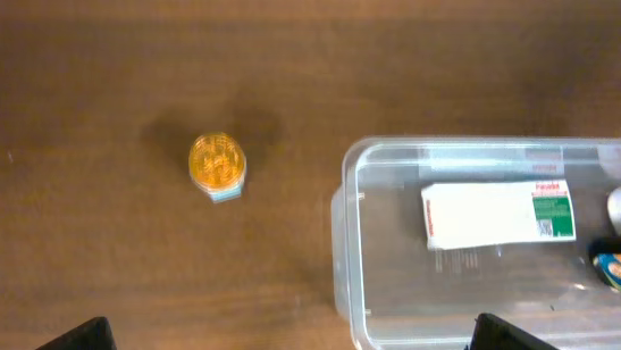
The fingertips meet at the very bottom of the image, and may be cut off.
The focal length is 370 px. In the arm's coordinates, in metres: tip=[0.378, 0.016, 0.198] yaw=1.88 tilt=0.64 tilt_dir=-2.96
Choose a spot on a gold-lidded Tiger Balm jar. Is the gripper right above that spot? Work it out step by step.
Gold-lidded Tiger Balm jar: pixel (218, 164)
Where the gripper would land: (269, 292)
Offset right in the picture ~ -0.039 m
Offset up in the picture ~ 0.090 m
Picture right, in the arm's axes = (cos(yaw), sin(yaw)) = (cos(1.88), sin(1.88)) = (-0.304, 0.953)
Picture up, in the arm's axes = (-sin(yaw), cos(yaw)) = (-0.953, -0.304)
Move = offset right * picture right + offset up * picture up = -0.039 * (-0.304, 0.953) + 0.090 * (-0.953, -0.304) = (-0.074, -0.065) m
New position = tip + move = (0.378, 0.016) + (-0.074, -0.065) = (0.304, -0.049) m
Length of the move = sqrt((-0.074)**2 + (-0.065)**2) = 0.098 m
Lined up (within 0.02 m)? 0.098 >= 0.02, so no
